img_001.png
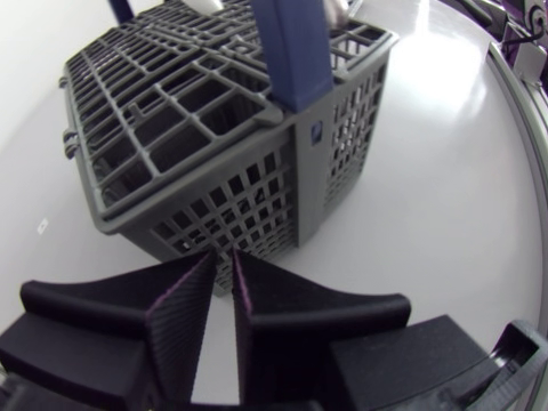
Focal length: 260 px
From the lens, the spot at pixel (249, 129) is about 8.7 cm away.
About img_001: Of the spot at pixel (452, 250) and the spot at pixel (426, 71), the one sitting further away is the spot at pixel (426, 71).
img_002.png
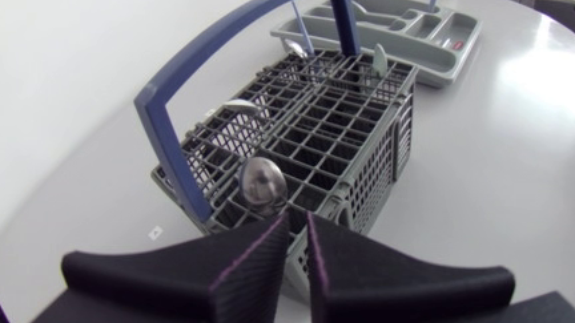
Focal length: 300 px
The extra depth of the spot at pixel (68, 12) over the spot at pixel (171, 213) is 7.6 cm.
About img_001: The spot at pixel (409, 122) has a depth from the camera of 22.6 cm.
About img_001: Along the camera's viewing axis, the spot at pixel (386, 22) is 35.7 cm out.
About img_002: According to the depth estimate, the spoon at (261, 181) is 16.9 cm from the camera.
